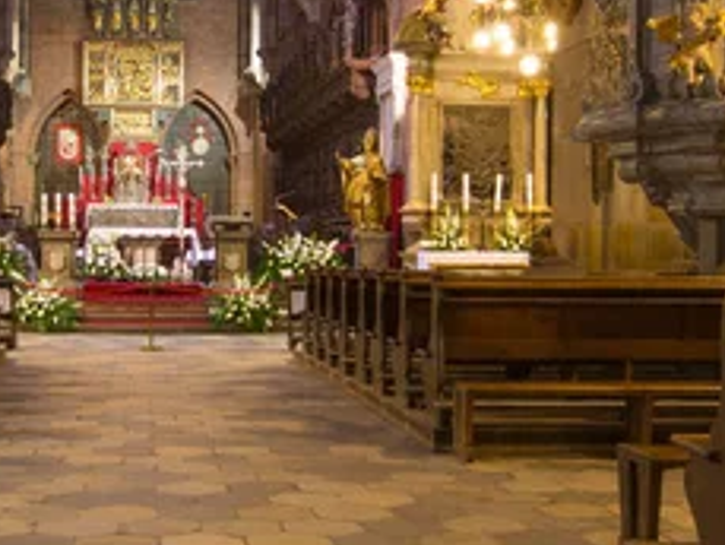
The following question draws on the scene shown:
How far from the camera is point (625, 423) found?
7923 millimetres

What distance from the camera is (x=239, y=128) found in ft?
122

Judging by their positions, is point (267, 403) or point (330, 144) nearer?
point (267, 403)

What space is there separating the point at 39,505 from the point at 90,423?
8.80ft

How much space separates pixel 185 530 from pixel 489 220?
1210 centimetres

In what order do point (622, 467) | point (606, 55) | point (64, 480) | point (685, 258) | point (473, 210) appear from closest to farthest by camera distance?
point (622, 467) < point (64, 480) < point (606, 55) < point (685, 258) < point (473, 210)

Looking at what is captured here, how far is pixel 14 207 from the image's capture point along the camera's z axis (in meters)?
34.7

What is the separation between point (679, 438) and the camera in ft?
17.0

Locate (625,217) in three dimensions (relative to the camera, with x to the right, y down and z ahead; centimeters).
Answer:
(195, -43, 1135)

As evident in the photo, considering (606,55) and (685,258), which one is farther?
(685,258)

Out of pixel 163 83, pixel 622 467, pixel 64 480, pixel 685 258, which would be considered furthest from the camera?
pixel 163 83

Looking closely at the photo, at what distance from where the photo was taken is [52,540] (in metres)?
5.59

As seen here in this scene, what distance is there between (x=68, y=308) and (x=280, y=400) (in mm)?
7209

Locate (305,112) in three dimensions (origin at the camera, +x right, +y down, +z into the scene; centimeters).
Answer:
(-108, -305, 2786)

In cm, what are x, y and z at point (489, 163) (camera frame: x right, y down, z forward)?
(157, -139, 1866)

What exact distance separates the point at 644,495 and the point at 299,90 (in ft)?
78.3

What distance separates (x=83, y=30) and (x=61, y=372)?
25.9 meters

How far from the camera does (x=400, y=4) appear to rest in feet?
65.7

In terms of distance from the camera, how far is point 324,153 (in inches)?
1069

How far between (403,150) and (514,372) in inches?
409

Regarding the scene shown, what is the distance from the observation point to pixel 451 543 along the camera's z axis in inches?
227

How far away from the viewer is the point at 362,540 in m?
5.79

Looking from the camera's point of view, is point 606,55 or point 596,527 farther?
point 606,55
